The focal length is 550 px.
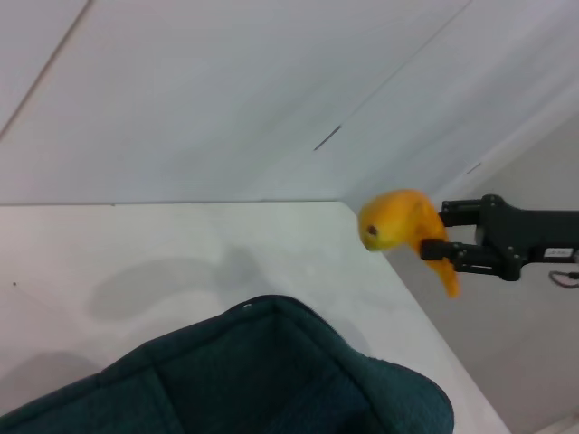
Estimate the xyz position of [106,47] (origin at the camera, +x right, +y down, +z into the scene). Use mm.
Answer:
(-108, -105, 339)

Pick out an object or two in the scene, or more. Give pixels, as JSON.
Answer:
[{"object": "yellow banana", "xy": [403, 231]}]

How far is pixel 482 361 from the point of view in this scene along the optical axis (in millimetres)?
1498

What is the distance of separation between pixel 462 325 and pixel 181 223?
1148 millimetres

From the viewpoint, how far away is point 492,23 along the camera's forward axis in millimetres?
615

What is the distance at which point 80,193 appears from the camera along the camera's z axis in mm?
465

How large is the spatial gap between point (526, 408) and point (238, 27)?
4.616 feet

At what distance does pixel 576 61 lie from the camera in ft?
3.042

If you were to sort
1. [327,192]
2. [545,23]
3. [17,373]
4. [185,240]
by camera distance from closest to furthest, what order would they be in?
[17,373] < [185,240] < [545,23] < [327,192]

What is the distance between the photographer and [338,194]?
87.9cm

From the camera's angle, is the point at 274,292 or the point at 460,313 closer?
the point at 274,292

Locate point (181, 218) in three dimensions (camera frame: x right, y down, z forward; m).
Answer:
(-0.107, -0.001, 0.573)

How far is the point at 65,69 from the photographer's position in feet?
1.104

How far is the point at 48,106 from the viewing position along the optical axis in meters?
0.356

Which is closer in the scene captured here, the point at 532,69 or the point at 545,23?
the point at 545,23

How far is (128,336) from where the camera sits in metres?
0.432

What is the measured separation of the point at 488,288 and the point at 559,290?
0.543 feet

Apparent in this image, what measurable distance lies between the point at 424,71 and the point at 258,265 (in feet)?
0.956
